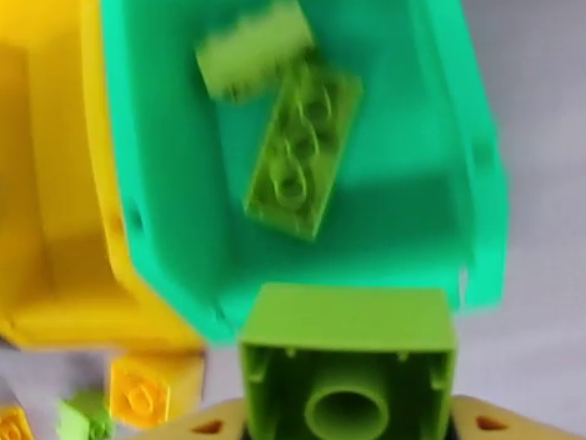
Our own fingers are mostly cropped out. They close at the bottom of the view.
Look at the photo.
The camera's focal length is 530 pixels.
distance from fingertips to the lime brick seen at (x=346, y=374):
2.6 cm
